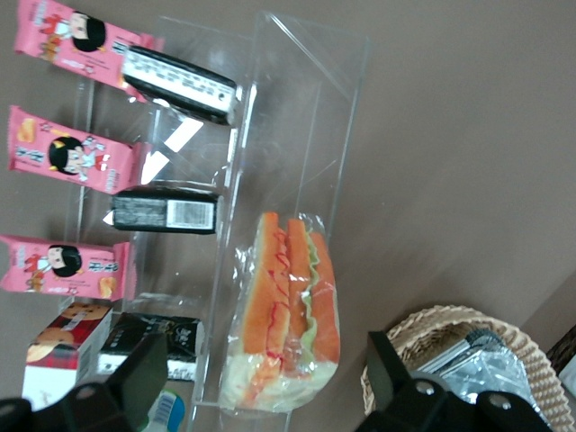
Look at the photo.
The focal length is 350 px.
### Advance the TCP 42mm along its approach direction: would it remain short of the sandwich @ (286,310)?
no

